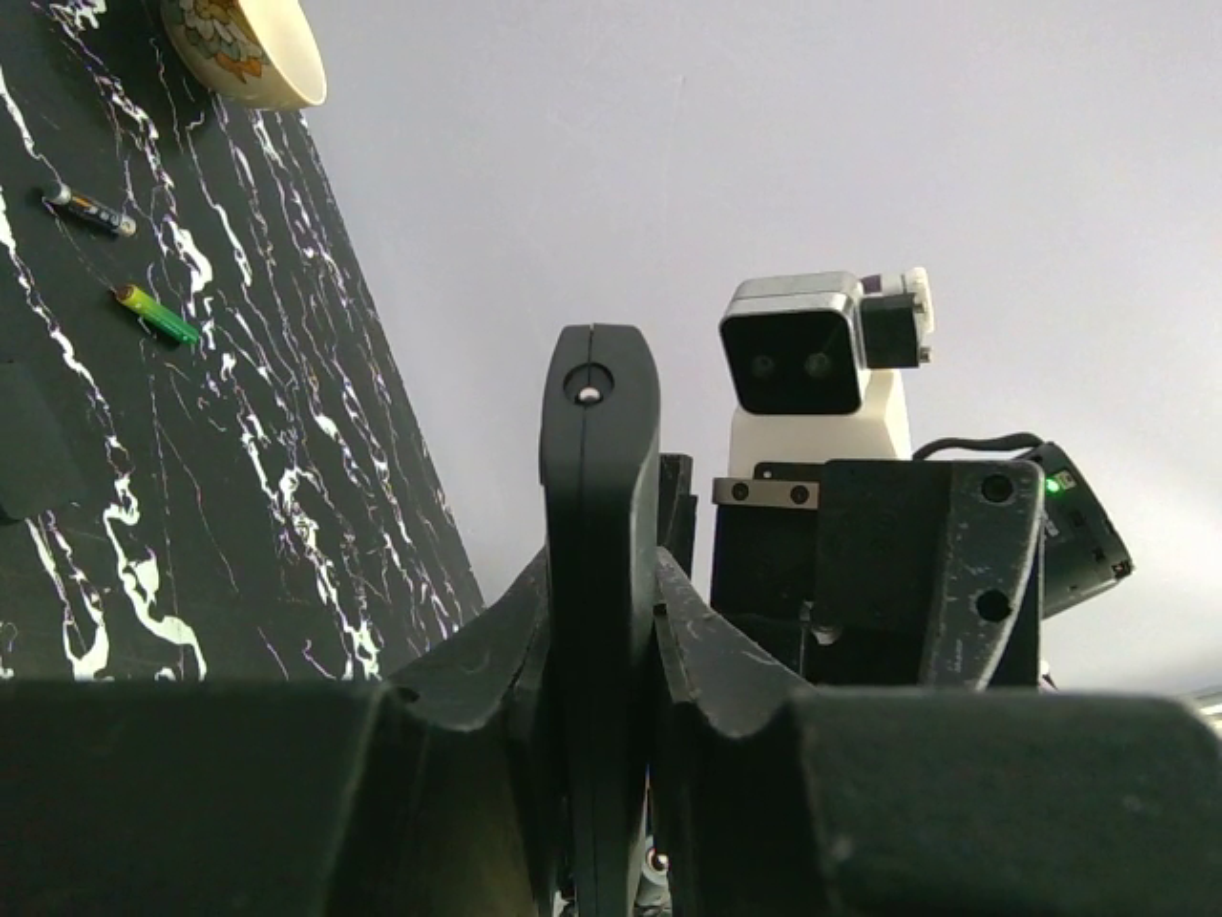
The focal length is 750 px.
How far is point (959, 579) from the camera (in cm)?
18.6
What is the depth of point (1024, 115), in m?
0.683
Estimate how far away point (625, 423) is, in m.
0.082
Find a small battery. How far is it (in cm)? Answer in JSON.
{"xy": [62, 195], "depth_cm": 32.6}
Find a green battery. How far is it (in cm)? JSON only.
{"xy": [134, 297], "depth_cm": 35.0}
